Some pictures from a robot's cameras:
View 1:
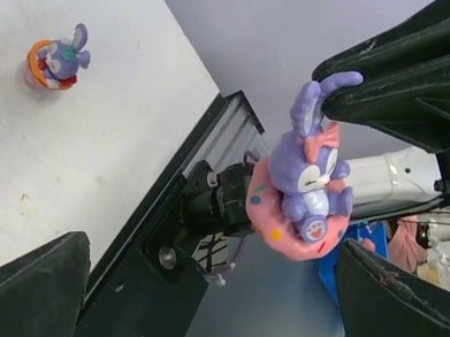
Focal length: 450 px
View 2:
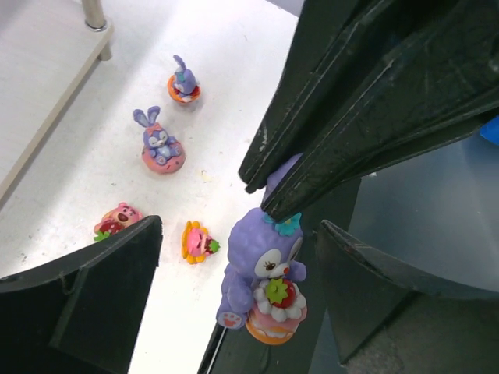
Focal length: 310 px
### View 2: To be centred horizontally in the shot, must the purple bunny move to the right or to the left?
right

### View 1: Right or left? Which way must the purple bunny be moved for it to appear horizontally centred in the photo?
left

